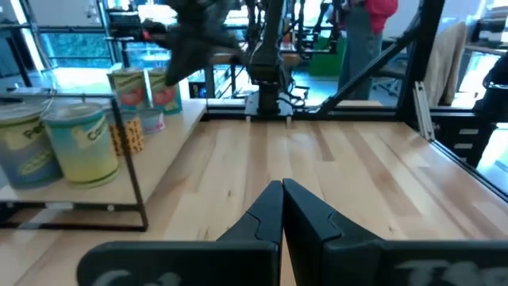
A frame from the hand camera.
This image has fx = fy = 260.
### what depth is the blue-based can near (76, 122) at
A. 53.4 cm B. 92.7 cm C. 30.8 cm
C

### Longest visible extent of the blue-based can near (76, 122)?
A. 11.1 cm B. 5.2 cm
A

